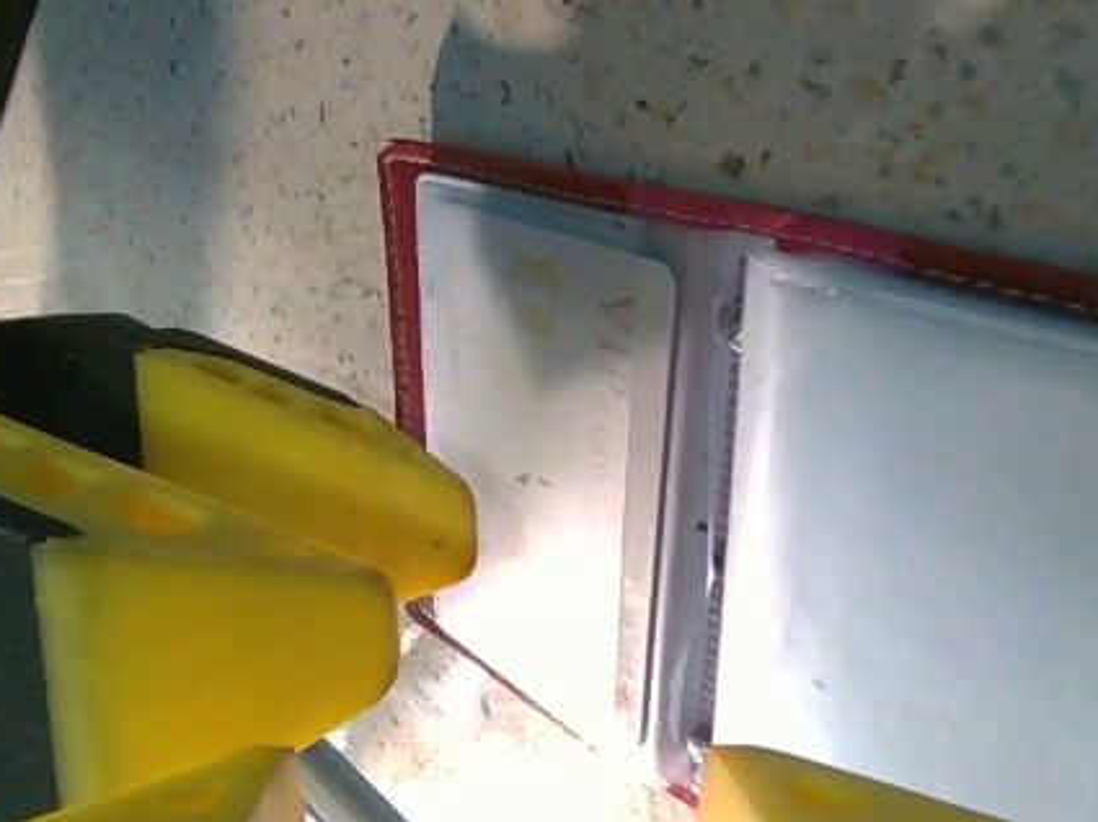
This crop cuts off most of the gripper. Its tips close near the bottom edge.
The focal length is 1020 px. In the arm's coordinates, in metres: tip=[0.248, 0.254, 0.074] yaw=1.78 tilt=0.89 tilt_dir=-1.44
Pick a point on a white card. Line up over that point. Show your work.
White card: at (546, 326)
Going straight down, the gripper lands at: (847, 586)
Gap right in the image ≈ -0.056 m
Gap up in the image ≈ 0.020 m
Image right, in the arm's axes = (cos(yaw), sin(yaw)) = (cos(1.78), sin(1.78)) = (-0.208, 0.978)
Image up, in the arm's axes = (-sin(yaw), cos(yaw)) = (-0.978, -0.208)
Move = gap right × image right + gap up × image up = -0.056 × (-0.208, 0.978) + 0.020 × (-0.978, -0.208) = (-0.008, -0.059) m
New position = tip + move = (0.248, 0.254) + (-0.008, -0.059) = (0.240, 0.195) m
Length of the move = √((-0.008)² + (-0.059)²) = 0.060 m
Lined up already (within 0.02 m)? 0.060 ≥ 0.02, so no
